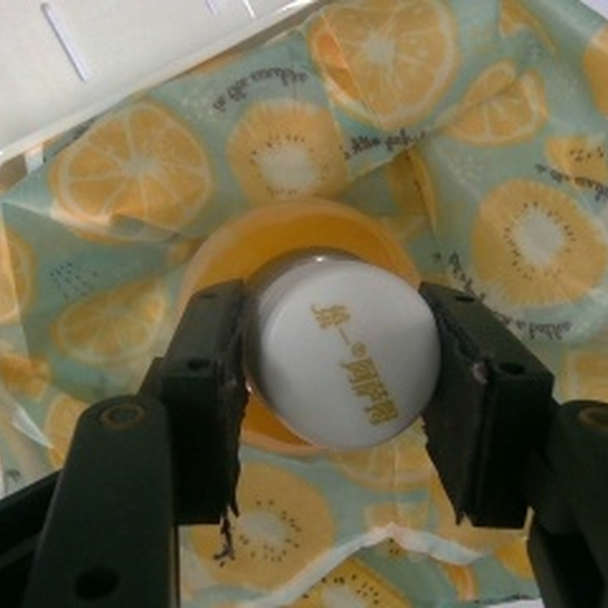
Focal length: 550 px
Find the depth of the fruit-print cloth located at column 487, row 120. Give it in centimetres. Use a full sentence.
The fruit-print cloth located at column 487, row 120 has a depth from the camera of 20.7 cm.

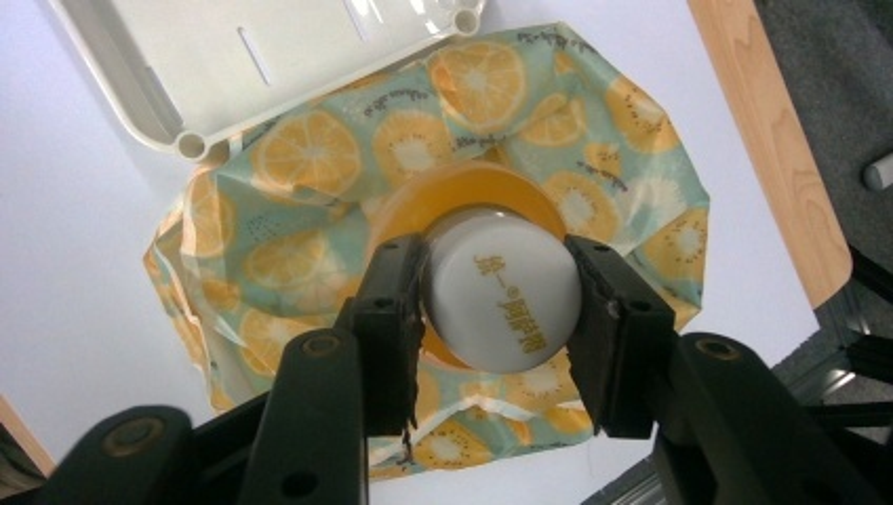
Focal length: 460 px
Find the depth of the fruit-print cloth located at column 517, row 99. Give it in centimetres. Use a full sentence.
The fruit-print cloth located at column 517, row 99 has a depth from the camera of 23.9 cm.

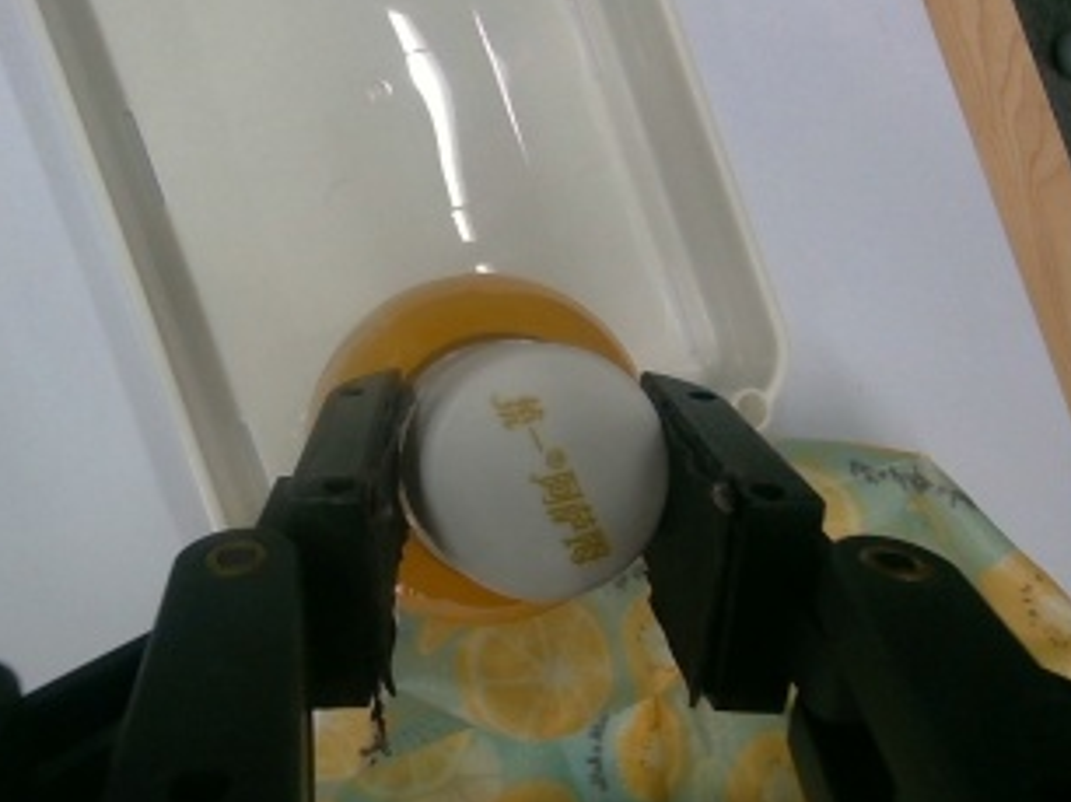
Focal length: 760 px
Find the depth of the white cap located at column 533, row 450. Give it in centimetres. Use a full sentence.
The white cap located at column 533, row 450 has a depth from the camera of 9.0 cm.

